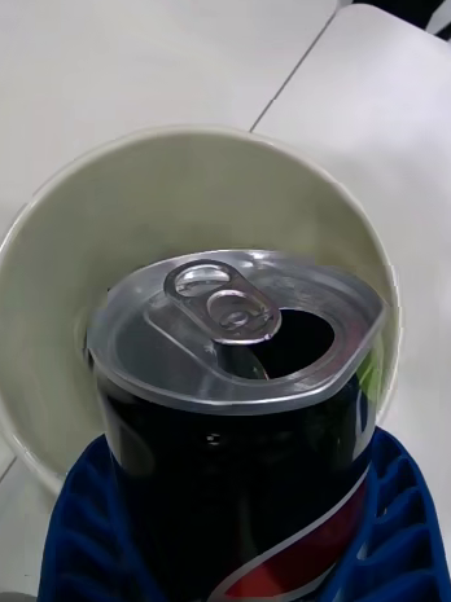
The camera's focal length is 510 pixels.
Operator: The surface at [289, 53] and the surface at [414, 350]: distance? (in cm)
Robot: roughly 37.3 centimetres
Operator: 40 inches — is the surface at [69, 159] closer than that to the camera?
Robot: yep
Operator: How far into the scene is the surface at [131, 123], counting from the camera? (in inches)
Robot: roughly 21.4 inches
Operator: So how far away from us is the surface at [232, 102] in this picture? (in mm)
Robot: roughly 559 millimetres
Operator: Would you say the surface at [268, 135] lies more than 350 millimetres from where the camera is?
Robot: yep
